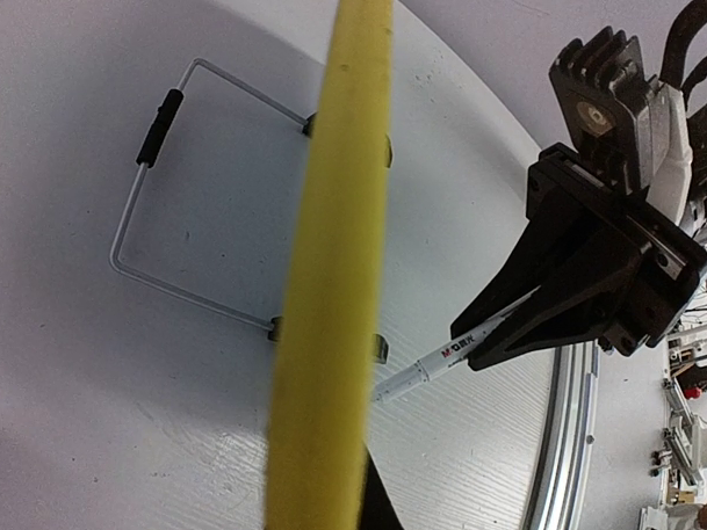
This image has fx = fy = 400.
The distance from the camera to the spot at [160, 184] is 21 cm.
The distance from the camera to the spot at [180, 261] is 21 cm.
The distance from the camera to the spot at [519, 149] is 53 cm.
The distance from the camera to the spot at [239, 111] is 26 cm.
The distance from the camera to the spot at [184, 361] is 19 cm.
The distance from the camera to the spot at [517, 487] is 31 cm.
